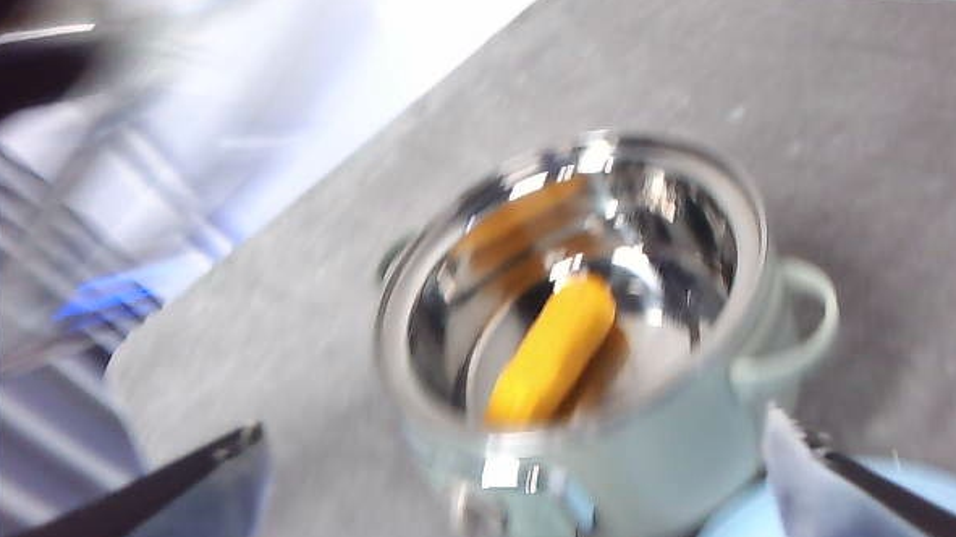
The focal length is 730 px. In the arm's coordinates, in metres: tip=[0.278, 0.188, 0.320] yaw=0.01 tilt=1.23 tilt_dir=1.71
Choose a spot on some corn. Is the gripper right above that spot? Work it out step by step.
Corn: at (550, 348)
Where the gripper would land: below the image
Gap right in the image ~ -0.051 m
Gap up in the image ~ 0.234 m
Image right, in the arm's axes = (cos(yaw), sin(yaw)) = (cos(0.01), sin(0.01)) = (1.000, 0.010)
Image up, in the arm's axes = (-sin(yaw), cos(yaw)) = (-0.010, 1.000)
Move = gap right * image right + gap up * image up = -0.051 * (1.000, 0.010) + 0.234 * (-0.010, 1.000) = (-0.053, 0.233) m
Goal = tip + move = (0.278, 0.188) + (-0.053, 0.233) = (0.225, 0.421) m
Length of the move = sqrt((-0.053)**2 + 0.233**2) = 0.239 m
Lined up (within 0.02 m)? 0.239 >= 0.02, so no
